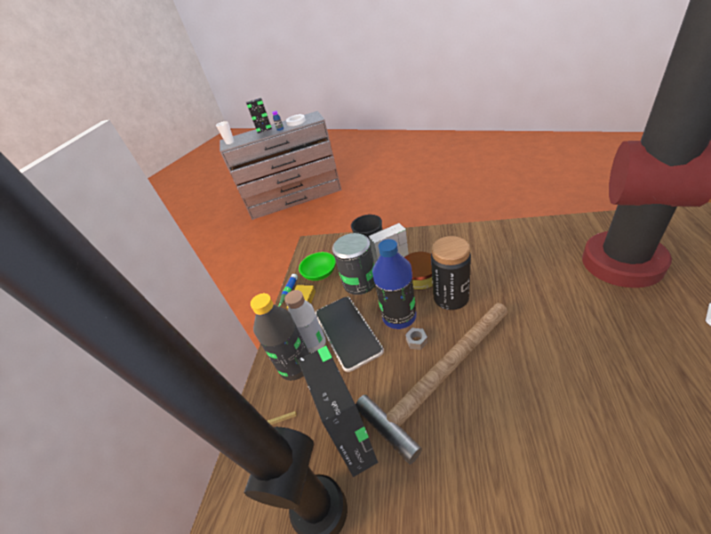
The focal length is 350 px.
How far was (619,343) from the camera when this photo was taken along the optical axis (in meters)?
0.545

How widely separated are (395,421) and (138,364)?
38.5 centimetres

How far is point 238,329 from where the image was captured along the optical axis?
1234mm

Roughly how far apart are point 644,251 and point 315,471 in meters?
0.633

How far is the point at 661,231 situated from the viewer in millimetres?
563

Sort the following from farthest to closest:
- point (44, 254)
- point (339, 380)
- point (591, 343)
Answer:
point (591, 343) → point (339, 380) → point (44, 254)

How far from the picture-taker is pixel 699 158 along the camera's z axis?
1.567ft

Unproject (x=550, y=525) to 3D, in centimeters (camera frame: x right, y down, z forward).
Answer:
(22.3, 29.6, 40.1)

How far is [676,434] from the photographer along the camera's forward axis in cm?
44.2

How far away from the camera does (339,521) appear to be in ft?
1.370

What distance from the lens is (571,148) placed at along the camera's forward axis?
7.375ft

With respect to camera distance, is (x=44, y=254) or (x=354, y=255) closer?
(x=44, y=254)

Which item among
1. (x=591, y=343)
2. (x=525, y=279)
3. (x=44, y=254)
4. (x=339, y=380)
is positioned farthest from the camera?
(x=525, y=279)

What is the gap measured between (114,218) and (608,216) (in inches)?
42.51

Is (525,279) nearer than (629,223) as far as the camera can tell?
No

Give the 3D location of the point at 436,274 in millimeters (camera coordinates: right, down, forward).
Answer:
(140, 13, 604)

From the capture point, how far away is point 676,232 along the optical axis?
68.8 centimetres

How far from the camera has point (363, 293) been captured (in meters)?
0.717

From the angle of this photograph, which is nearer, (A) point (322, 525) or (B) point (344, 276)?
(A) point (322, 525)

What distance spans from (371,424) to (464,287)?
27.6 cm

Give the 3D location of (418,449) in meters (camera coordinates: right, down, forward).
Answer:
(0.083, 0.243, 0.465)

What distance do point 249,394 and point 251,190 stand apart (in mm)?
1738

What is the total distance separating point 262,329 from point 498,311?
1.287 feet
